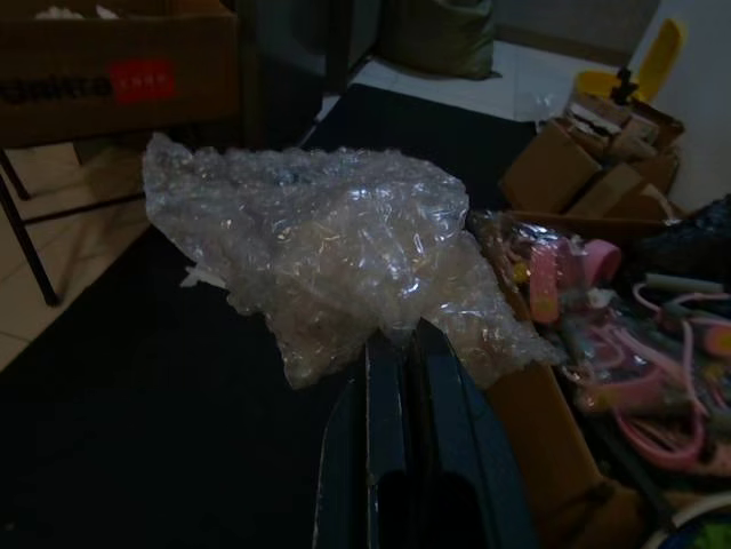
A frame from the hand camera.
Q1. Is the surface at (314,313) nearer the camera than the surface at (618,150) is? Return JSON.
A1. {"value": true}

Q2. What's the depth of the surface at (440,406) in this frame? [cm] Return JSON.
A2. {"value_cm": 7.6}

Q3. Estimate the distance between the camera and the surface at (564,135). [cm] Return JSON.
A3. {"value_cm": 122.1}

Q4. What is the direct line distance between the surface at (564,135) and the surface at (440,406)? [cm] Return JSON.
A4. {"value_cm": 130.7}

Q5. Distance of the surface at (618,150) relative to the surface at (314,313)? [cm] Return JSON.
A5. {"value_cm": 123.4}

Q6. The surface at (40,341) and the surface at (289,299): which is further from the camera? Return JSON.
A6. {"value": "surface at (40,341)"}

